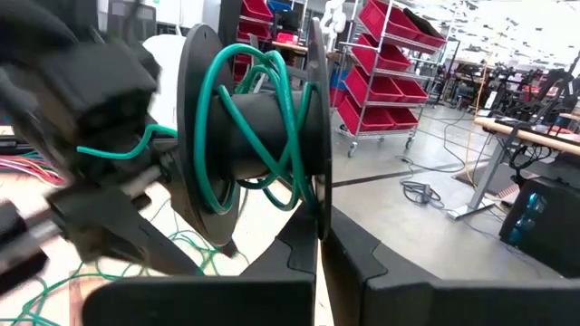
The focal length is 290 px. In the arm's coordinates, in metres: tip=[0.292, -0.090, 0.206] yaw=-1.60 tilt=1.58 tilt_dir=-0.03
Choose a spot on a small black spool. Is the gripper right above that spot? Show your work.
Small black spool: pixel (234, 163)
Where the gripper would land: (319, 214)
Offset right in the image ≈ -0.034 m
Offset up in the image ≈ 0.013 m
Image right, in the arm's axes = (cos(yaw), sin(yaw)) = (cos(-1.60), sin(-1.60)) = (-0.029, -1.000)
Image up, in the arm's axes = (-sin(yaw), cos(yaw)) = (1.000, -0.029)
Move = offset right × image right + offset up × image up = -0.034 × (-0.029, -1.000) + 0.013 × (1.000, -0.029) = (0.014, 0.034) m
Goal = tip + move = (0.292, -0.090) + (0.014, 0.034) = (0.306, -0.056) m
Length of the move = √(0.014² + 0.034²) = 0.037 m
Lined up (within 0.02 m)? 0.037 ≥ 0.02, so no
